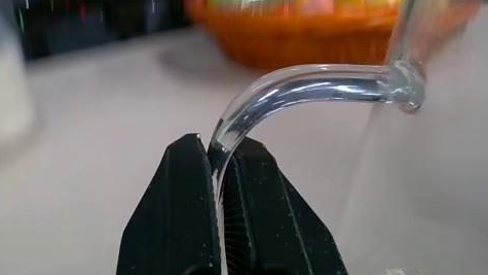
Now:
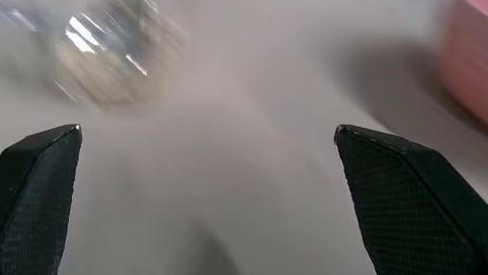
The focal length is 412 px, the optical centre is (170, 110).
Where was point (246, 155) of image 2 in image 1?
out of view
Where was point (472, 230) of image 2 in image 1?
on the gripper
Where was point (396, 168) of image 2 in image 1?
on the gripper
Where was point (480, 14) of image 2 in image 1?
out of view
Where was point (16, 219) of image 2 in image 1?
on the gripper
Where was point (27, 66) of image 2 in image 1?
out of view
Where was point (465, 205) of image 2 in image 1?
on the gripper
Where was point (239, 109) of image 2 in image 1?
out of view
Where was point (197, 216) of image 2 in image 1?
out of view
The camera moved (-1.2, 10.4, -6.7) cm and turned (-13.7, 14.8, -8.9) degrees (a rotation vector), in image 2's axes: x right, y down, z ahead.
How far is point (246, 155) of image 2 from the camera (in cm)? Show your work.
In image 1: out of view, so can't triangulate
Estimated depth ≈ 15.7 cm
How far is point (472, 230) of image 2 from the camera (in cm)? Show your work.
In image 1: it moves with the camera, so can't triangulate
Estimated depth ≈ 6.0 cm
